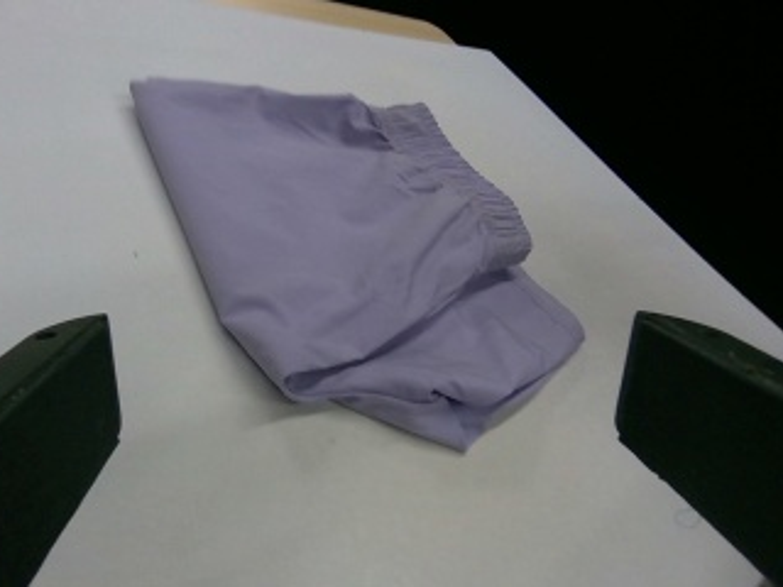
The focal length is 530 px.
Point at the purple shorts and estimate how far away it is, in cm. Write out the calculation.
Pixel: (356, 250)
Endpoints: (205, 82), (499, 413)
Span in pixels = √((499 − 205)² + (413 − 82)²) = 443 px
True span ≈ 24.4 cm
Depth = focal length × true span / span in pixels = 530 × 24.4 / 443 = 29.2 cm
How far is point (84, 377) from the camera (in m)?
0.07
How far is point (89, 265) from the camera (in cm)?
22.6
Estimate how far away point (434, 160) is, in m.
0.34
